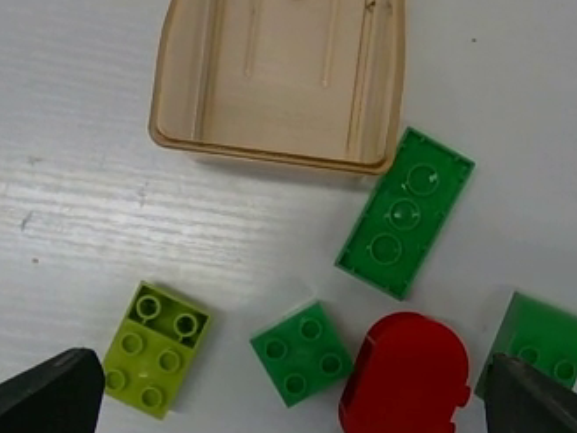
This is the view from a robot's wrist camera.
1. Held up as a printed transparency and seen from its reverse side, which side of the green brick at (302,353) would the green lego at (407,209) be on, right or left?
left
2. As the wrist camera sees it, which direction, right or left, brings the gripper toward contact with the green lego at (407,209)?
right
